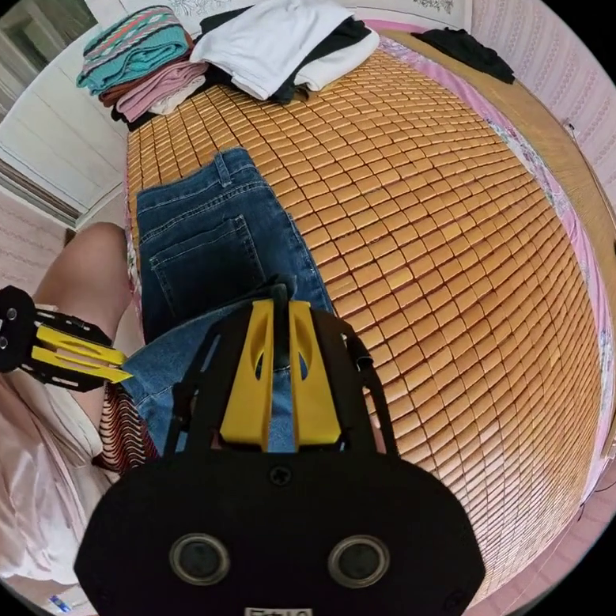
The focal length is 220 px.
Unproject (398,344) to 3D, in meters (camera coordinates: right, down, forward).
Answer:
(0.110, 0.044, 0.259)

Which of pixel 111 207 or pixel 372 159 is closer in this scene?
pixel 372 159

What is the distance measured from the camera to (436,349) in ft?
0.845

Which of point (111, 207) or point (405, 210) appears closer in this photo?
point (405, 210)

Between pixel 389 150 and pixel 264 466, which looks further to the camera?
pixel 389 150

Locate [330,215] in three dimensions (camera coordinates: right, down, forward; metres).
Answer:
(0.033, -0.124, 0.285)

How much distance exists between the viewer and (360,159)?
0.986 feet

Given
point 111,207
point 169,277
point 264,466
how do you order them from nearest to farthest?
point 264,466 → point 169,277 → point 111,207

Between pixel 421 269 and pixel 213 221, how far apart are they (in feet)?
0.916

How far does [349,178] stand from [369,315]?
0.202 m

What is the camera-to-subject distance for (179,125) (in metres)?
0.337

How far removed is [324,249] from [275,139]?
22.7cm

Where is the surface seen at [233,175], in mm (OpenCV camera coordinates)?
(-98, -181, 260)

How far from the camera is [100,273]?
276 millimetres

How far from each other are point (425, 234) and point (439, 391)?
20.8 centimetres

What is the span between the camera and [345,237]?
0.917 feet

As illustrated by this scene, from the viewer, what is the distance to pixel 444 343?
0.848 ft

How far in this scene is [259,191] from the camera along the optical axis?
258 mm

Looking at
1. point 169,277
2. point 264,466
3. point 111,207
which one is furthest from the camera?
point 111,207

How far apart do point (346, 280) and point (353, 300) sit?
2.6 cm

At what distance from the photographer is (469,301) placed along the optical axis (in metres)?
0.266

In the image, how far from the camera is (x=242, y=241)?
25.2 centimetres

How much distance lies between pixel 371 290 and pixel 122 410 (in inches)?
19.11
